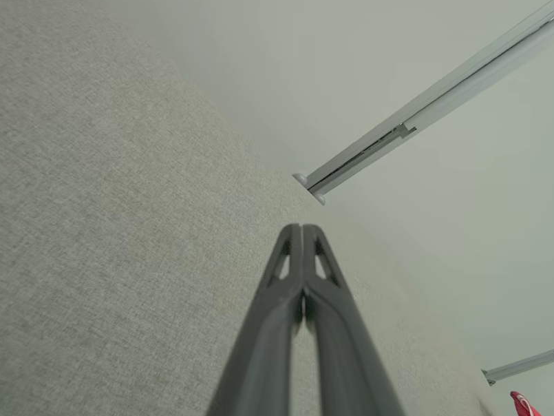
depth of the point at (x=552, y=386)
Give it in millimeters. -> 1134 millimeters
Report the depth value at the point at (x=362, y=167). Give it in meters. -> 0.784 meters
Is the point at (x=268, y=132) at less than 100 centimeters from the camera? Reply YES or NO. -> YES
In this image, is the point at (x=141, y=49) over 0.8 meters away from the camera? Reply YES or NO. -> NO
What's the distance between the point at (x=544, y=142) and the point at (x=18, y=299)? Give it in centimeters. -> 90.4 centimeters
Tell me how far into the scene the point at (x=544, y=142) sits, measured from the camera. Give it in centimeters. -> 68.2 centimeters
